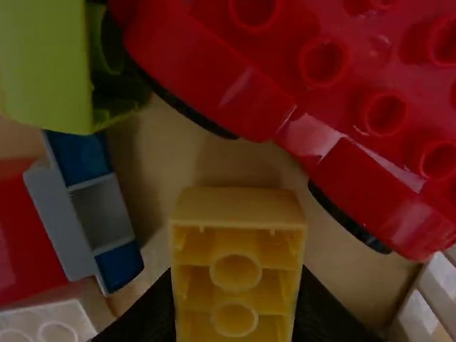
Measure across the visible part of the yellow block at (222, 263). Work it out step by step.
Real size ≈ 3.2 cm
Endpoints: (171, 263), (302, 263)
Size in the image = 302 - 171 = 131 px
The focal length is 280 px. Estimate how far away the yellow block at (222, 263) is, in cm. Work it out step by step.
Depth = focal length × real size / size in the image = 280 × 3.2 / 131 = 6.8 cm
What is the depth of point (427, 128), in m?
0.05
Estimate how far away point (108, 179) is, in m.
0.07
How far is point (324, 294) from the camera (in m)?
0.07
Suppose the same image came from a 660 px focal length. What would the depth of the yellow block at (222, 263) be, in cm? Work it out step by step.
Depth = focal length × real size / size in the image = 660 × 3.2 / 131 = 16.1 cm
